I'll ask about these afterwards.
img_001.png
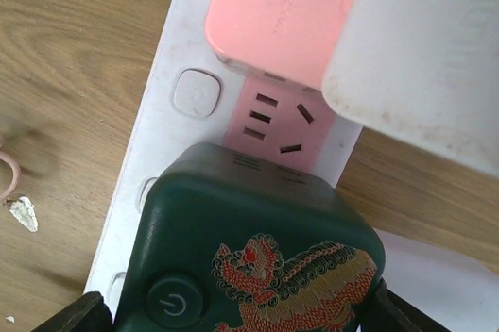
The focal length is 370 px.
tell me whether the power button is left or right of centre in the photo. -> Left
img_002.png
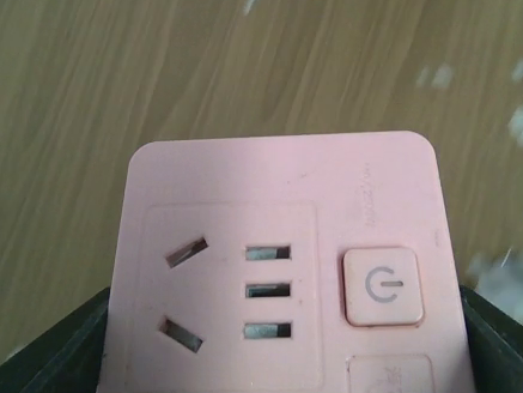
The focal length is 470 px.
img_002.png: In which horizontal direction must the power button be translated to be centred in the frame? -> Left
